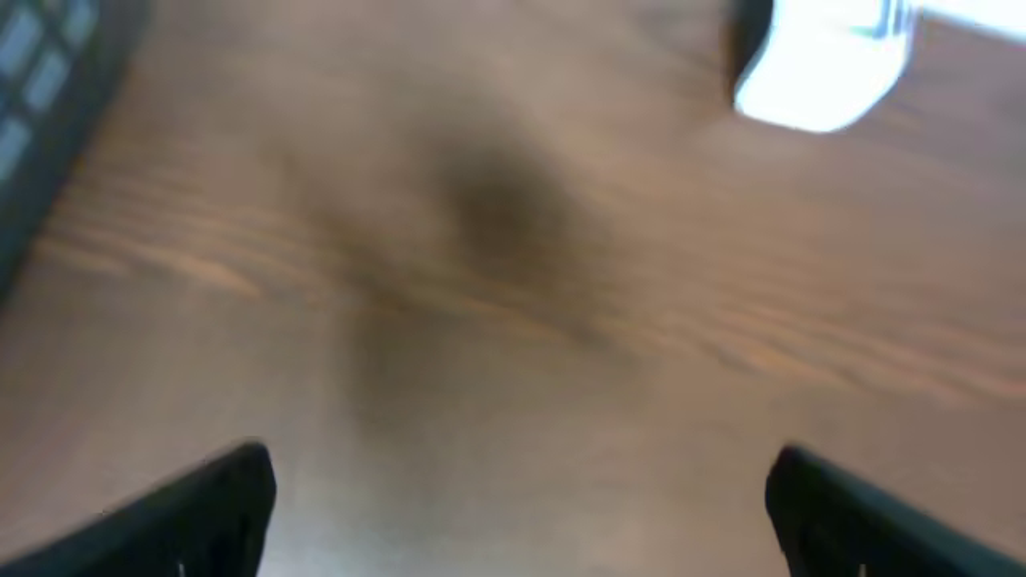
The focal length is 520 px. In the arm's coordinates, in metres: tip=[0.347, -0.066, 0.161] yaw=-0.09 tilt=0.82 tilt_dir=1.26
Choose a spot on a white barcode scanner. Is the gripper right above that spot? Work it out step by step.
White barcode scanner: pixel (824, 48)
Going straight down, the gripper lands at: (433, 473)
Offset right in the image ≈ 0.221 m
Offset up in the image ≈ 0.253 m
Image right, in the arm's axes = (cos(yaw), sin(yaw)) = (cos(-0.09), sin(-0.09)) = (0.996, -0.090)
Image up, in the arm's axes = (-sin(yaw), cos(yaw)) = (0.090, 0.996)
Move = offset right × image right + offset up × image up = 0.221 × (0.996, -0.090) + 0.253 × (0.090, 0.996) = (0.243, 0.232) m
Goal = tip + move = (0.347, -0.066) + (0.243, 0.232) = (0.590, 0.166) m
Distance to move = √(0.243² + 0.232²) = 0.336 m
Lined up (within 0.02 m)? 0.336 ≥ 0.02, so no
